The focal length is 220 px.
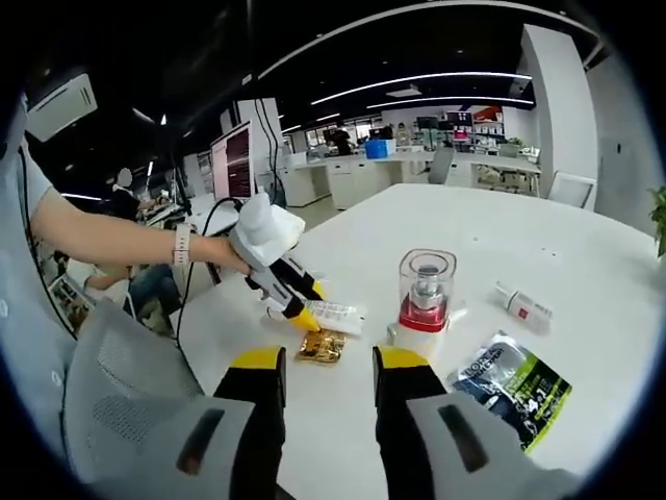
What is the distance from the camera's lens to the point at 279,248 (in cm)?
24.1

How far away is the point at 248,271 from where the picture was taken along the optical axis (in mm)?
261

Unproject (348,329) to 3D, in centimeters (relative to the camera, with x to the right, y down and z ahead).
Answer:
(2.4, 11.2, 29.3)

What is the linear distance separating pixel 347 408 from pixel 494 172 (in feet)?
15.090

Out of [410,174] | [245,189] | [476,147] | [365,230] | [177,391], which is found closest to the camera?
[177,391]

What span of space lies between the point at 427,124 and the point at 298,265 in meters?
5.399

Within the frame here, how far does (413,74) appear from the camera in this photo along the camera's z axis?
3.228 m

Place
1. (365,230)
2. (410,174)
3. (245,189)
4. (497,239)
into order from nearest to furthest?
(497,239) < (245,189) < (365,230) < (410,174)

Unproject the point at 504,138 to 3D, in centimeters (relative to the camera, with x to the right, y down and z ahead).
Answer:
(453.4, -292.1, 381.4)

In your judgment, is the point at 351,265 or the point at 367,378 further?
the point at 351,265

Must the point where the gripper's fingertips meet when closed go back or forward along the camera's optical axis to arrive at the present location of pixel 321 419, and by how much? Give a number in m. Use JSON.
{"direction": "forward", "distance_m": 0.059}

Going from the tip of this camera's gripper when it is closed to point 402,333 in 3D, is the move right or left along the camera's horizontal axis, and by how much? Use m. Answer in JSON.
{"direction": "right", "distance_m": 0.044}

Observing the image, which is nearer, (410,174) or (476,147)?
(410,174)

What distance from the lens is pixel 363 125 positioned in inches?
192.84

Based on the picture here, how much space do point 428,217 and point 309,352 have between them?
54.1cm

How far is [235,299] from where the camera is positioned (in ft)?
1.389

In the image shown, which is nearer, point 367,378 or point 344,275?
point 367,378

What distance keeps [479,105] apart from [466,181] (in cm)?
445.0

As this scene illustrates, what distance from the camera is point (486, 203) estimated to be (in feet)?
2.155

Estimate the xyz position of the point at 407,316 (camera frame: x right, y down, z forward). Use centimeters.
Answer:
(5.6, 4.9, 14.9)

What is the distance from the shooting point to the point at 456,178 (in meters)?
1.872

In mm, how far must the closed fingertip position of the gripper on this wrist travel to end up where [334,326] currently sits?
179

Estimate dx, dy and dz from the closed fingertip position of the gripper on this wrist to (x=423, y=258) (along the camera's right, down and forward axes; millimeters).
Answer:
(53, -49, 17)

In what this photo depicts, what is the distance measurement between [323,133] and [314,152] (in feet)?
4.062

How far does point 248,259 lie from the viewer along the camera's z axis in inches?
9.79

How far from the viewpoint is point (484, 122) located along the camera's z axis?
3.983 m

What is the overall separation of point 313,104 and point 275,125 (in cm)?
135.0
